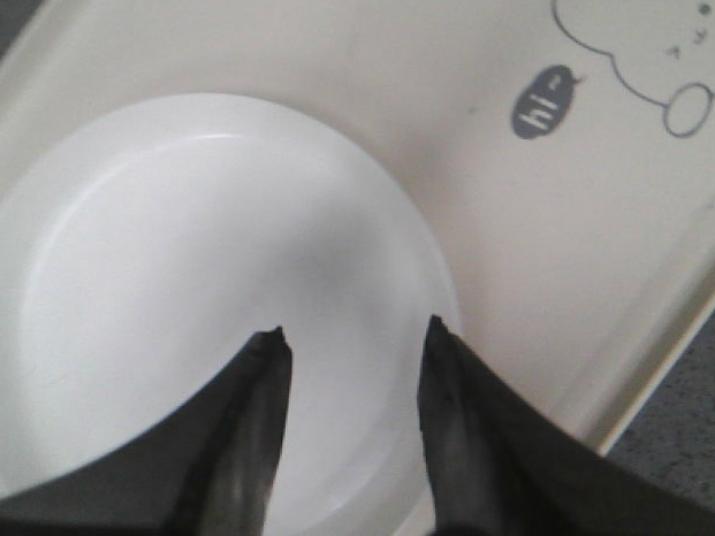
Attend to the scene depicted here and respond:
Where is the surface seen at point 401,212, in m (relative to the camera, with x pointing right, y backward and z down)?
(0.015, -0.197, -0.020)

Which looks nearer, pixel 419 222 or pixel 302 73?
pixel 419 222

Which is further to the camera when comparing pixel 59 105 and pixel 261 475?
pixel 59 105

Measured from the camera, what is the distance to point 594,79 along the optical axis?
20.2 centimetres

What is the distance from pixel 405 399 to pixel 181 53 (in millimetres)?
158

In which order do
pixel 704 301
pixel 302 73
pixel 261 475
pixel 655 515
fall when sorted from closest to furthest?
pixel 655 515
pixel 261 475
pixel 704 301
pixel 302 73

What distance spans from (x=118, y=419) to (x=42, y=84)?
5.36 inches

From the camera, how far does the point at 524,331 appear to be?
0.652 feet

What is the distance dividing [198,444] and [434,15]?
0.186 m

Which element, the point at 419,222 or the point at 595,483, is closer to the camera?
the point at 595,483

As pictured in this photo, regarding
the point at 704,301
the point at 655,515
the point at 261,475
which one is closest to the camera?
the point at 655,515

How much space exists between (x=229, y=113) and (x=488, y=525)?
170mm

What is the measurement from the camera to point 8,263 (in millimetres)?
221

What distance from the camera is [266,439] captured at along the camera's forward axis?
106mm

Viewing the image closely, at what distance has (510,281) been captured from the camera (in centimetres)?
20.1

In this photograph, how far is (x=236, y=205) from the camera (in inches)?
8.37

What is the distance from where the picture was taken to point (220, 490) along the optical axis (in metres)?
0.078

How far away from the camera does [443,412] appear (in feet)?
0.362

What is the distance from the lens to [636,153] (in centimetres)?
19.9

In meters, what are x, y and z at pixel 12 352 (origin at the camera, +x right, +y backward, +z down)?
(-0.133, -0.220, 0.032)

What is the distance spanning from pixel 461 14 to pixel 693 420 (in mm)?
163

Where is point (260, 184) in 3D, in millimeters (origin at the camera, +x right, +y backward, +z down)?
(-36, -211, -31)

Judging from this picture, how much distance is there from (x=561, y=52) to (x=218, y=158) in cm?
13.3
